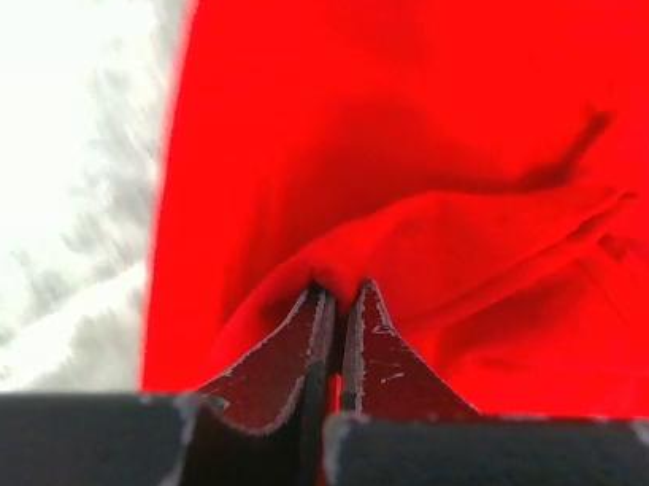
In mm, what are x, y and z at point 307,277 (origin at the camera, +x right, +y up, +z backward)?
(-4, -8, -156)

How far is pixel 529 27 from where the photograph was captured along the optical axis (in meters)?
0.190

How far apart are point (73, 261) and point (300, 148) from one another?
7.8cm

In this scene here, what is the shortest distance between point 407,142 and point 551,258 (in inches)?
2.70

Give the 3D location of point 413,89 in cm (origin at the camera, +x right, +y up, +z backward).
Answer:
(2.8, 4.8, -19.0)

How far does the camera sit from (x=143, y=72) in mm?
177

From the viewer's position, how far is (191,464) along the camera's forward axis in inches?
1.55

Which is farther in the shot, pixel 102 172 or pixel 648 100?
pixel 648 100

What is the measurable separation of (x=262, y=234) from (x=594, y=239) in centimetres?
12.1

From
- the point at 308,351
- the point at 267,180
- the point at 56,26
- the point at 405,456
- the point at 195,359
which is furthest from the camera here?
the point at 195,359

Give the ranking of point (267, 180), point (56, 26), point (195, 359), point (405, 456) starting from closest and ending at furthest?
point (405, 456) < point (56, 26) < point (267, 180) < point (195, 359)

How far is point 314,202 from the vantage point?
0.201m

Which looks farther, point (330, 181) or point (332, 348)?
point (330, 181)

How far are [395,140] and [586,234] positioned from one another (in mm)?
83

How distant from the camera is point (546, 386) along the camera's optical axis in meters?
0.226

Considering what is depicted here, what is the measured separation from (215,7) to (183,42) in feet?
0.045

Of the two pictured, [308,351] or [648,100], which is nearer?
[308,351]

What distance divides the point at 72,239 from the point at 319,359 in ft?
0.409

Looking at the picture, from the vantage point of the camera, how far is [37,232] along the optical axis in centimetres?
19.0

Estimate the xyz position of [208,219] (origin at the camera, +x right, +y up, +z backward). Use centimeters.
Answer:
(-3.5, 0.7, -19.5)

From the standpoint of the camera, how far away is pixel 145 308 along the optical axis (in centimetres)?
21.0

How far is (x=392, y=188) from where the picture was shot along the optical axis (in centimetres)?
20.2

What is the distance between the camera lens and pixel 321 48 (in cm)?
17.9
